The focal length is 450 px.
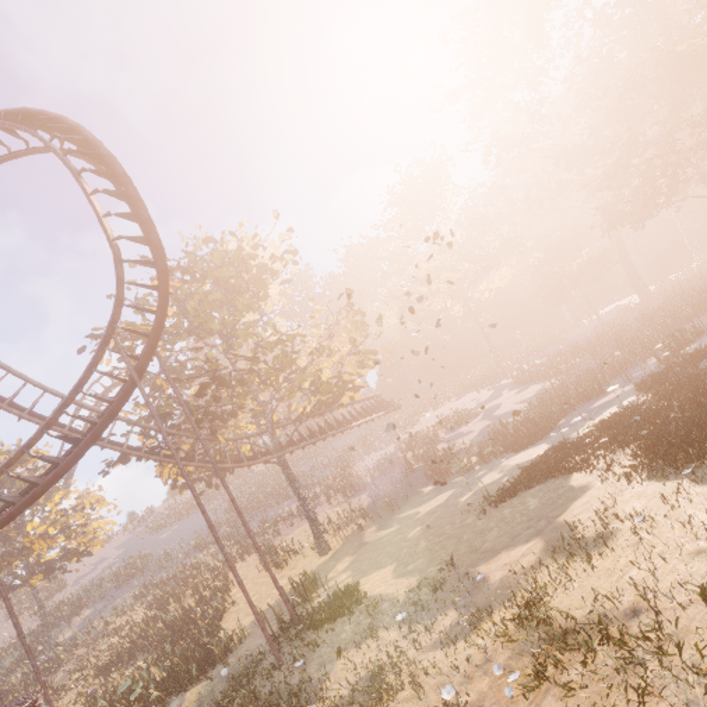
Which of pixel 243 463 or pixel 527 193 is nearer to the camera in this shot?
pixel 243 463

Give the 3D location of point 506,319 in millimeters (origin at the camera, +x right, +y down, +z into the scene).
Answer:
(26755, -5690, 76760)

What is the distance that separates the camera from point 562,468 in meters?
15.5

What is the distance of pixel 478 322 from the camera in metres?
55.1

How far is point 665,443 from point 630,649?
729 cm

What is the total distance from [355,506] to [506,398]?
18001 mm

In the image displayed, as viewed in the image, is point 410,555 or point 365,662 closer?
point 365,662

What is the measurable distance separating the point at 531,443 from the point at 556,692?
63.2 ft

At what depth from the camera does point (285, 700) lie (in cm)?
1048

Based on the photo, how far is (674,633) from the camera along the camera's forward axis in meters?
5.33

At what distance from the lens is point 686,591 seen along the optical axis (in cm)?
606

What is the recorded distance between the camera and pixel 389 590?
14242 millimetres

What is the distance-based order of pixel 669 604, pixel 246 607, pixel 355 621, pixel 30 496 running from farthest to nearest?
pixel 246 607
pixel 30 496
pixel 355 621
pixel 669 604

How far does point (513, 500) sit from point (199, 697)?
13.2m

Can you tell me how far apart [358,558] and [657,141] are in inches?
1721

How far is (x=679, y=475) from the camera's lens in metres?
9.68

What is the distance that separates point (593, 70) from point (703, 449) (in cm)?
5082

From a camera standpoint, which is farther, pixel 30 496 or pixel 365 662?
pixel 30 496

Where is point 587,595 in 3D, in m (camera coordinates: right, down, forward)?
(4.27, 4.42, 7.58)

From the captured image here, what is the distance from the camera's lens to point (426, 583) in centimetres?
1279

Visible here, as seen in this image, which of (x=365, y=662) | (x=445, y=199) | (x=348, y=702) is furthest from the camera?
(x=445, y=199)

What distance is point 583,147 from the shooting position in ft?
147

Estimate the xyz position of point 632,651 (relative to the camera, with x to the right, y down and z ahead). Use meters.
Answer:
(3.99, 4.27, 5.85)
